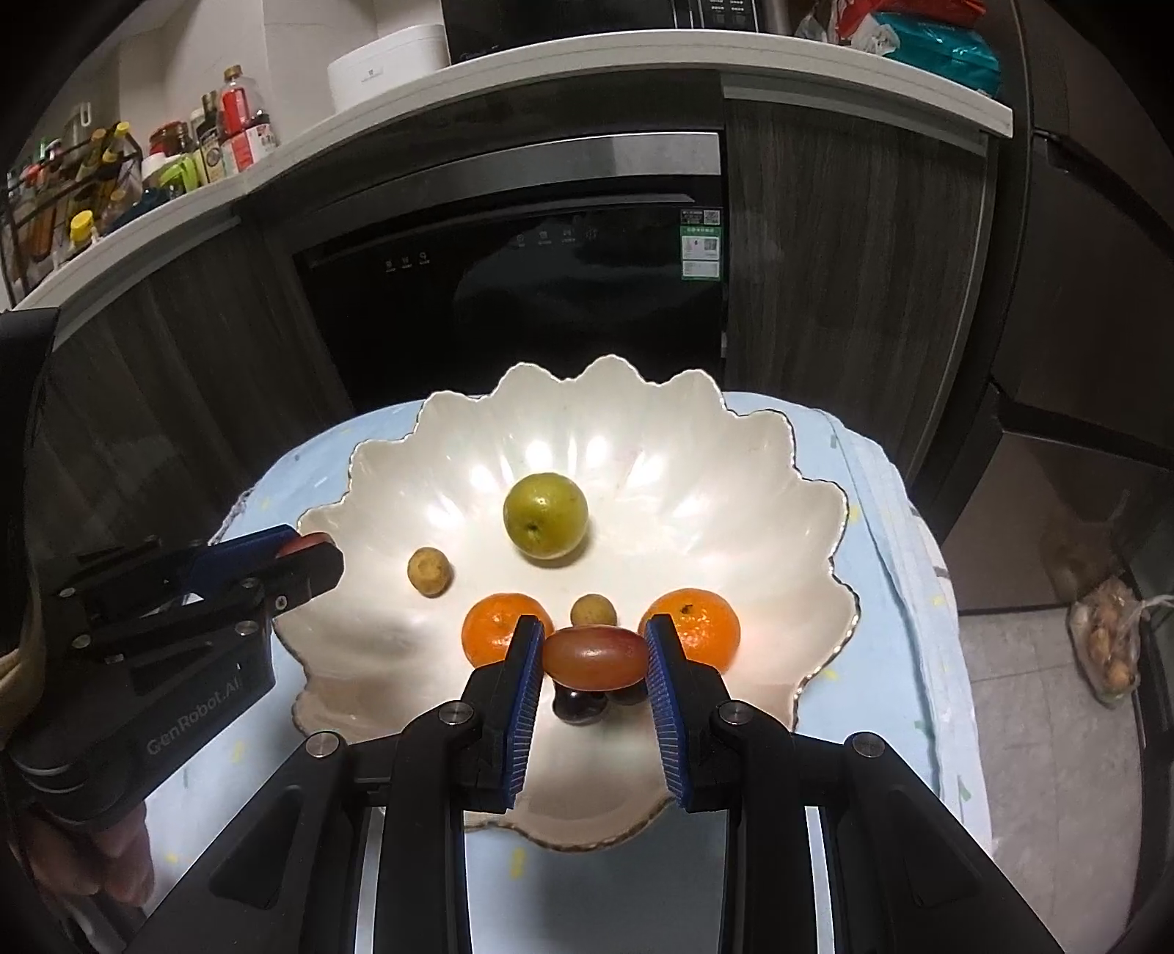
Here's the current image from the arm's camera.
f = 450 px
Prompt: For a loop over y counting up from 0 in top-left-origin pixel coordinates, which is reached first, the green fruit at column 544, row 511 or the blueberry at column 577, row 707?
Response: the green fruit

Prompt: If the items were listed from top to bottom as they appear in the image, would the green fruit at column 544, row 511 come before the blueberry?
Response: yes

